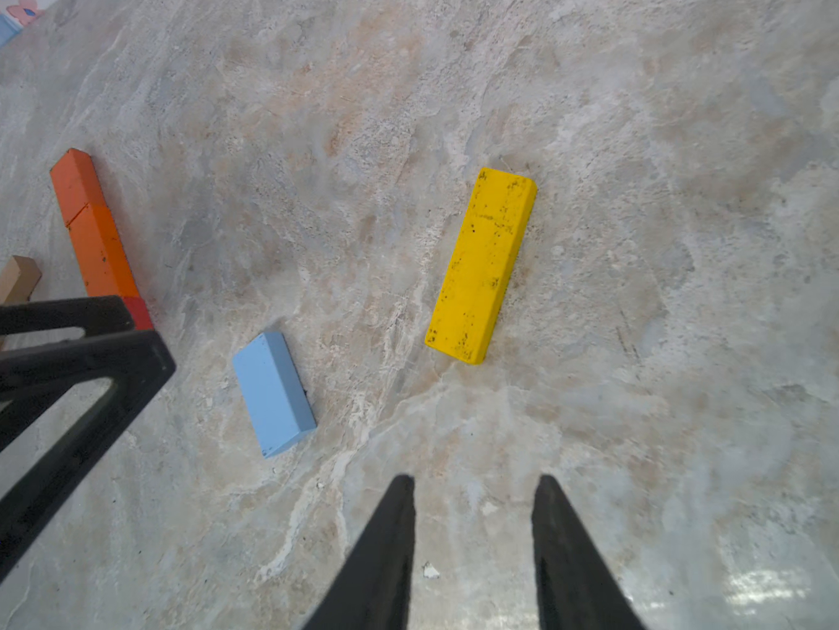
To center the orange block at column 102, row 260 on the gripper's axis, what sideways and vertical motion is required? left 0.279 m / down 0.048 m
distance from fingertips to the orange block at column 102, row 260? ~0.352 m
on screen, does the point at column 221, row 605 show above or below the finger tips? below
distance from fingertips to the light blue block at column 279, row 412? ~0.181 m
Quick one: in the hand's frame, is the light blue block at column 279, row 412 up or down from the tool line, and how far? down 0.087 m
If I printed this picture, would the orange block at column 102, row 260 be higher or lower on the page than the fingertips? higher
